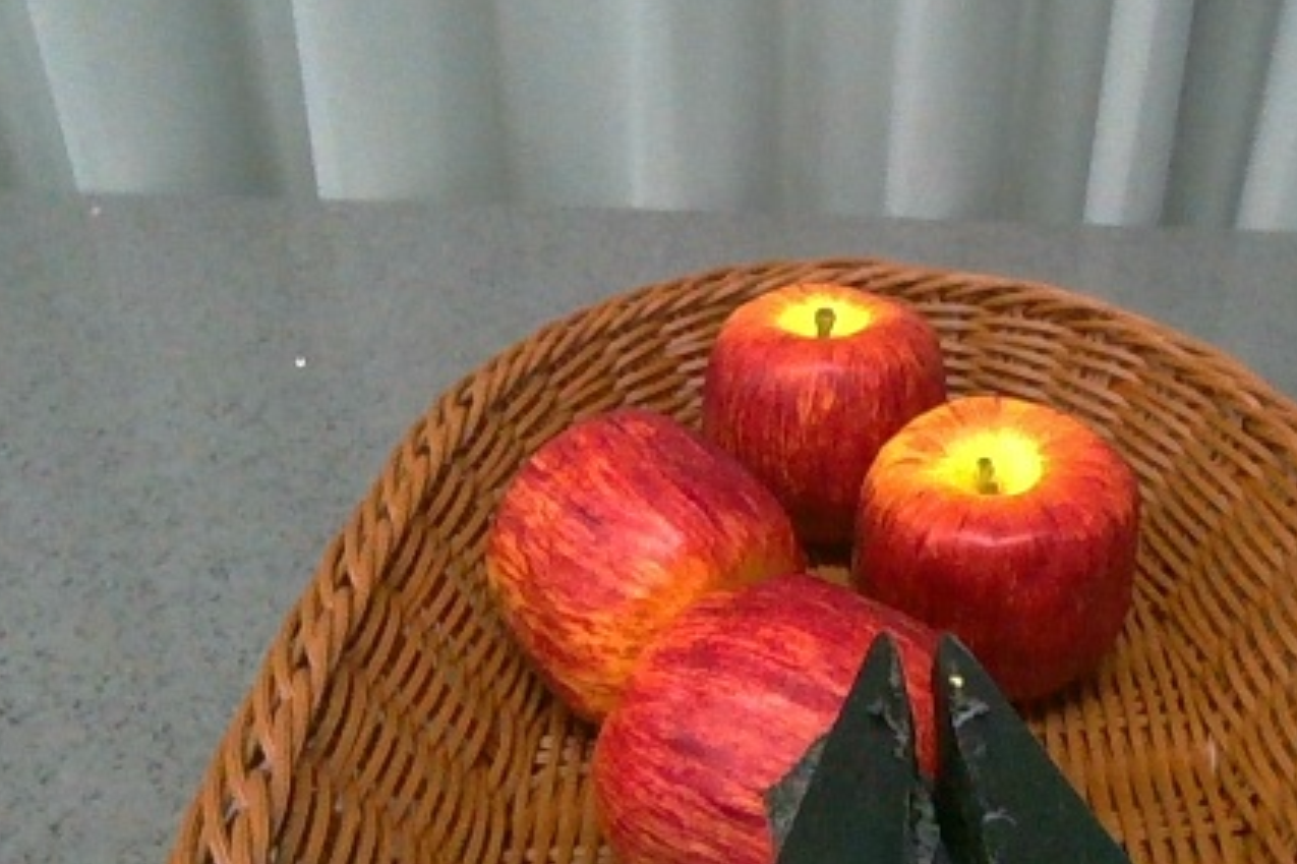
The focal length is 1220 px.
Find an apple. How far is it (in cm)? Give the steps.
Pixel: (1002, 508)
Opposite edges: (885, 445), (1124, 615)
Span in the image = sqrt((1124 - 885)^2 + (615 - 445)^2) = 293 px
Actual span: about 6.8 cm
Depth = focal length * actual span / span in the image = 1220 * 6.8 / 293 = 28.3 cm
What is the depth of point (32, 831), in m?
0.277
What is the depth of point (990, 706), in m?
0.087
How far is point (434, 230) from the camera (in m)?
0.602
